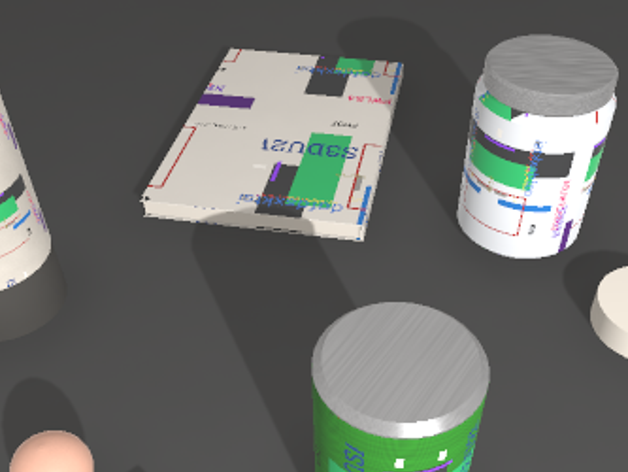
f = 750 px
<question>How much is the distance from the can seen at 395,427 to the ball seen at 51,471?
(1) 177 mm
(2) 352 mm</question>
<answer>(1) 177 mm</answer>
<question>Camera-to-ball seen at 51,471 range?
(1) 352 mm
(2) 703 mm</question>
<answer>(1) 352 mm</answer>
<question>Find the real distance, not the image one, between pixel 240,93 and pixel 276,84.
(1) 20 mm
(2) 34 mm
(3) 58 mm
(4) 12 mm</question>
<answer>(2) 34 mm</answer>
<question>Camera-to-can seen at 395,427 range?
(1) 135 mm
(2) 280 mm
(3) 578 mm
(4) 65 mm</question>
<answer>(2) 280 mm</answer>
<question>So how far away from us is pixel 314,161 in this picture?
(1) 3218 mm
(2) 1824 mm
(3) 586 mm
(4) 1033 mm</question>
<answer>(3) 586 mm</answer>
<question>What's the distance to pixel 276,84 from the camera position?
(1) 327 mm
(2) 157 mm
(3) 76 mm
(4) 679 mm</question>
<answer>(4) 679 mm</answer>
